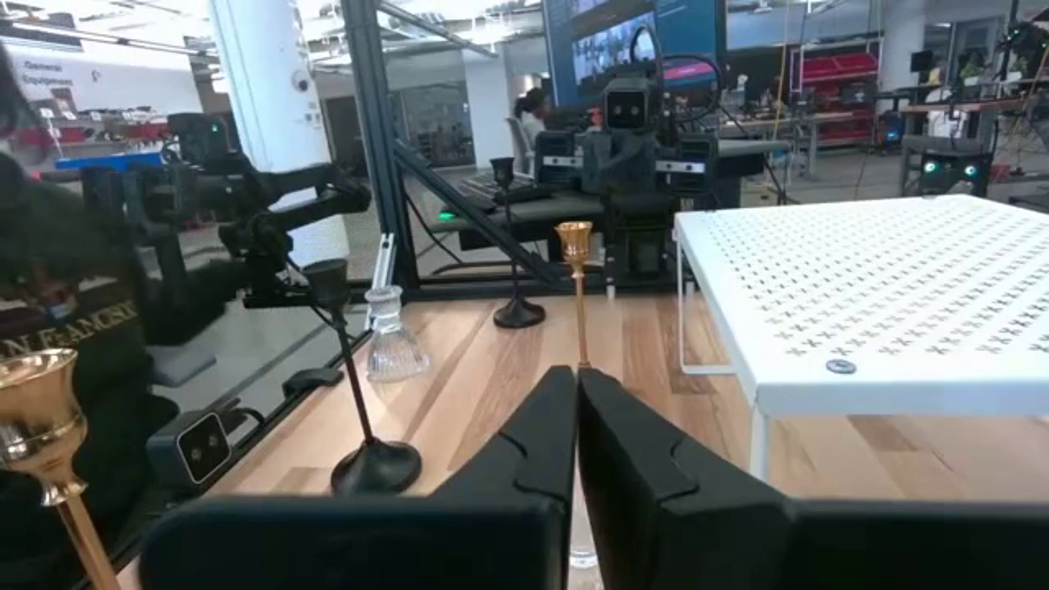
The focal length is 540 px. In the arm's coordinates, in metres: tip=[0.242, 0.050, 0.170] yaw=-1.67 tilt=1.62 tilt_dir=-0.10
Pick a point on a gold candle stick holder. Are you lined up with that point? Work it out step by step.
Gold candle stick holder: pixel (41, 417)
Spot straight below the gripper: below the picture
Offset right in the picture ≈ -0.168 m
Offset up in the picture ≈ 0.052 m
Picture right, in the arm's axes = (cos(yaw), sin(yaw)) = (cos(-1.67), sin(-1.67)) = (-0.099, -0.995)
Picture up, in the arm's axes = (-sin(yaw), cos(yaw)) = (0.995, -0.099)
Move = offset right * picture right + offset up * picture up = -0.168 * (-0.099, -0.995) + 0.052 * (0.995, -0.099) = (0.068, 0.162) m
Goal = tip + move = (0.242, 0.050) + (0.068, 0.162) = (0.310, 0.212) m
Distance to move = sqrt(0.068^2 + 0.162^2) = 0.176 m
Lined up (within 0.02 m)? 0.176 >= 0.02, so no
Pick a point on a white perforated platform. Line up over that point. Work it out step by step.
White perforated platform: pixel (894, 285)
Spot straight below the gripper: below the picture
Offset right in the picture ≈ 0.166 m
Offset up in the picture ≈ 0.150 m
Picture right, in the arm's axes = (cos(yaw), sin(yaw)) = (cos(-1.67), sin(-1.67)) = (-0.099, -0.995)
Picture up, in the arm's axes = (-sin(yaw), cos(yaw)) = (0.995, -0.099)
Move = offset right * picture right + offset up * picture up = 0.166 * (-0.099, -0.995) + 0.150 * (0.995, -0.099) = (0.133, -0.180) m
Goal = tip + move = (0.242, 0.050) + (0.133, -0.180) = (0.375, -0.130) m
Distance to move = sqrt(0.133^2 + (-0.180)^2) = 0.224 m
Lined up before the move (within 0.02 m)? 0.224 >= 0.02, so no
